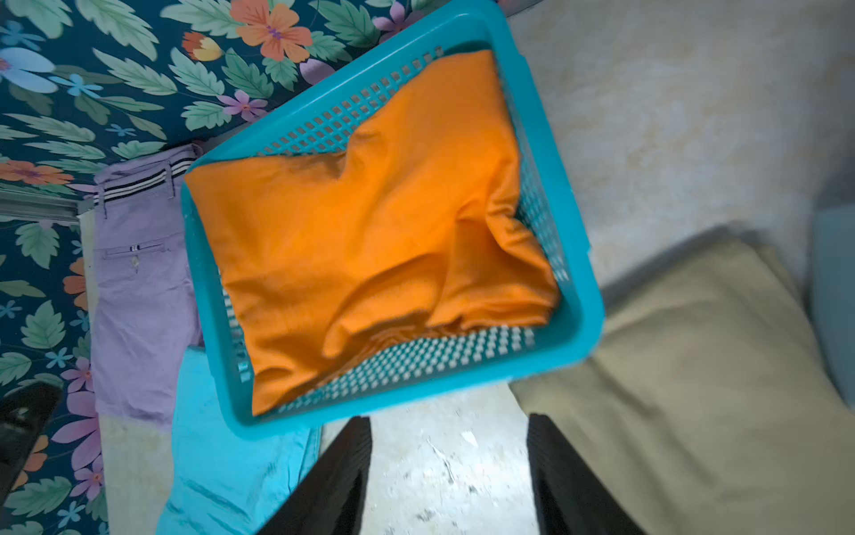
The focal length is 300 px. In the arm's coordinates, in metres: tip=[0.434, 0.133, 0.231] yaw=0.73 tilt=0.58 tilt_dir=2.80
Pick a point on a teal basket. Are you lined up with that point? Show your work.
Teal basket: pixel (423, 368)
Spot straight below the gripper: (486, 345)
Error right in the picture ~ -0.048 m
Error up in the picture ~ -0.020 m
Picture right, in the arm's axes = (cos(yaw), sin(yaw)) = (cos(0.73), sin(0.73)) = (0.745, 0.667)
Picture up, in the arm's axes = (-sin(yaw), cos(yaw)) = (-0.667, 0.745)
Move = error right * picture right + error up * picture up = -0.048 * (0.745, 0.667) + (-0.020) * (-0.667, 0.745) = (-0.022, -0.047) m
Goal = tip + move = (0.434, 0.133) + (-0.022, -0.047) = (0.412, 0.086) m
Distance to move = sqrt((-0.022)**2 + (-0.047)**2) = 0.052 m
Lined up (within 0.02 m)? 0.052 >= 0.02, so no
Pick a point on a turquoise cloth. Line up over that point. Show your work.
Turquoise cloth: pixel (238, 478)
Spot straight below the gripper: (486, 345)
Error right in the picture ~ -0.321 m
Error up in the picture ~ -0.194 m
Picture right, in the arm's axes = (cos(yaw), sin(yaw)) = (cos(0.73), sin(0.73)) = (0.745, 0.667)
Picture up, in the arm's axes = (-sin(yaw), cos(yaw)) = (-0.667, 0.745)
Move = error right * picture right + error up * picture up = -0.321 * (0.745, 0.667) + (-0.194) * (-0.667, 0.745) = (-0.110, -0.359) m
Goal = tip + move = (0.434, 0.133) + (-0.110, -0.359) = (0.324, -0.226) m
Distance to move = sqrt((-0.110)**2 + (-0.359)**2) = 0.375 m
Lined up before moving (within 0.02 m)? 0.375 >= 0.02, so no
